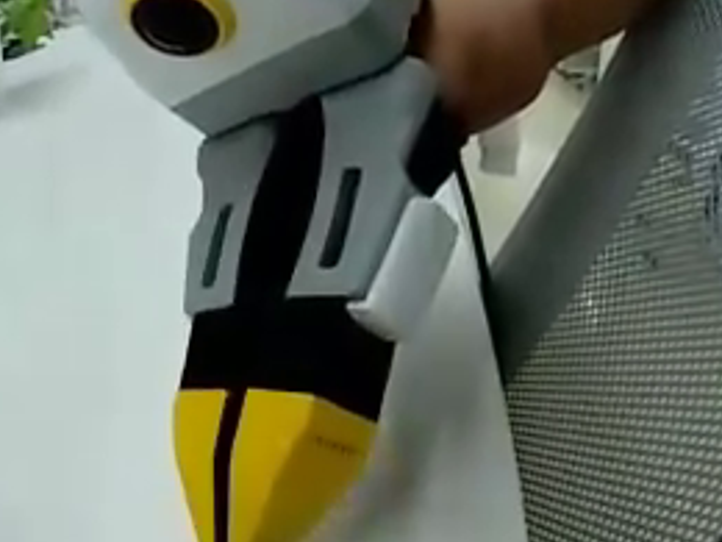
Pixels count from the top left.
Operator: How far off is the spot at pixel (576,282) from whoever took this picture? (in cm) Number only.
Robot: 24.4
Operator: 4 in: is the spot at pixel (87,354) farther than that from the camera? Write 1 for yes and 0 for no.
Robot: 1
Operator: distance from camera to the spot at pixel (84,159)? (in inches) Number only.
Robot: 17.1
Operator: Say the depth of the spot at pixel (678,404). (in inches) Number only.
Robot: 6.7
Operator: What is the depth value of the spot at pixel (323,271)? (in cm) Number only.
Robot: 13.0
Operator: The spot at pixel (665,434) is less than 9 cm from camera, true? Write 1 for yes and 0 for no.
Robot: 0
